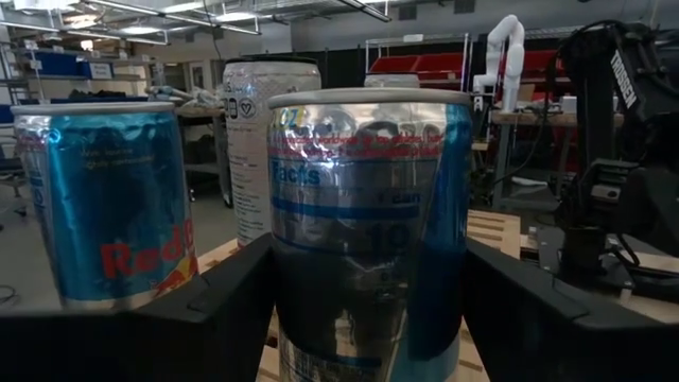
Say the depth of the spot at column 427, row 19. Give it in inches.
170.3 inches.
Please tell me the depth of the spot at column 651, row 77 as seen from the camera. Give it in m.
0.425 metres.
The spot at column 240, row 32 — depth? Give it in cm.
475.0 centimetres.
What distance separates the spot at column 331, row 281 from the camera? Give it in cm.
7.9 centimetres.
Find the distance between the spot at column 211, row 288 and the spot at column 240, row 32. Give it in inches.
212.0 inches.
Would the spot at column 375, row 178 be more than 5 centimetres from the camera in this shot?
Yep.
